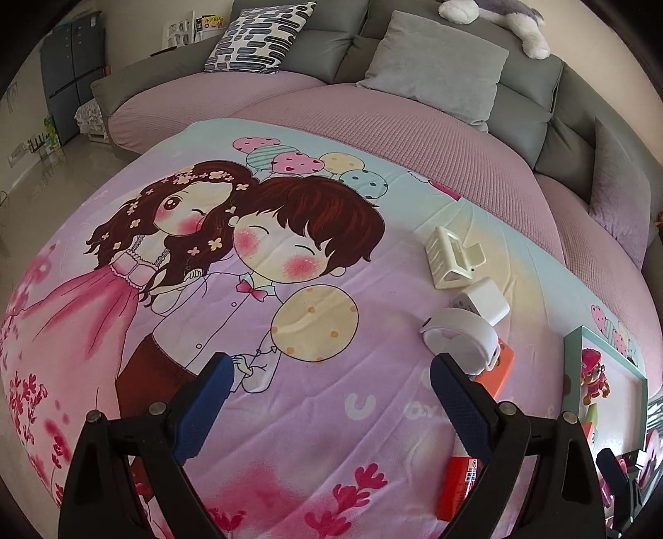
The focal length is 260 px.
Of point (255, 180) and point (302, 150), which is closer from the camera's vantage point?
point (255, 180)

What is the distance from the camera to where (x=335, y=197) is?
0.260m

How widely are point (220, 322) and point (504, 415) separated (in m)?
0.184

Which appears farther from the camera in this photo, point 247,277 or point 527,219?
point 527,219

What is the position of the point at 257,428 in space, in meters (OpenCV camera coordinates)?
(-0.047, 0.092, 0.142)

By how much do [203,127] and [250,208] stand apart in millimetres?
274

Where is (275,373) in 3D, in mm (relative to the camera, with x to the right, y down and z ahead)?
(-37, 60, 165)

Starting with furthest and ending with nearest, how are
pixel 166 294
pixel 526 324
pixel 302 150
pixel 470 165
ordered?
pixel 470 165 → pixel 302 150 → pixel 526 324 → pixel 166 294

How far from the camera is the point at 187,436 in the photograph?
0.206ft

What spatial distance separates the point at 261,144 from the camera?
30.9 centimetres

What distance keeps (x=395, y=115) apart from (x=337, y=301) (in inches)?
19.22

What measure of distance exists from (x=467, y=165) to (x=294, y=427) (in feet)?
1.577

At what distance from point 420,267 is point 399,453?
0.527 feet

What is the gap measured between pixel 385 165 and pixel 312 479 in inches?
14.13

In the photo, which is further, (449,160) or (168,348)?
(449,160)

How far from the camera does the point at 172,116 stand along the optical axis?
48.7 cm

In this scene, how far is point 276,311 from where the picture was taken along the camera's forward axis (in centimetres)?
19.2

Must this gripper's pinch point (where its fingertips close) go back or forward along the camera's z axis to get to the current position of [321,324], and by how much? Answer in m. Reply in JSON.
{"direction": "forward", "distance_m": 0.060}

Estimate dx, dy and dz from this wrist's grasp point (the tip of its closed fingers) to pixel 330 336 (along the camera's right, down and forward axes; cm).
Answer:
(0.0, 0.2, 5.5)

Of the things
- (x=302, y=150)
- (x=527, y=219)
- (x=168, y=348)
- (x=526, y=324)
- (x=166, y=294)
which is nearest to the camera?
(x=168, y=348)

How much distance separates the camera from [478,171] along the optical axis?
37.8 centimetres

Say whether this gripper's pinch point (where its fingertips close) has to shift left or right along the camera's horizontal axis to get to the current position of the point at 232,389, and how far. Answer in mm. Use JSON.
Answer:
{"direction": "left", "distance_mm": 66}

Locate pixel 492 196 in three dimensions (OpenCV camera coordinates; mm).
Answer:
(276, -151, 350)

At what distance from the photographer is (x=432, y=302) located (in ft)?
0.687

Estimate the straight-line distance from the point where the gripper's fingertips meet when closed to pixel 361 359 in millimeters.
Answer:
56

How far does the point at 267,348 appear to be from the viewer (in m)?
0.174

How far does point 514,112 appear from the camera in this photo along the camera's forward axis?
52.1 centimetres
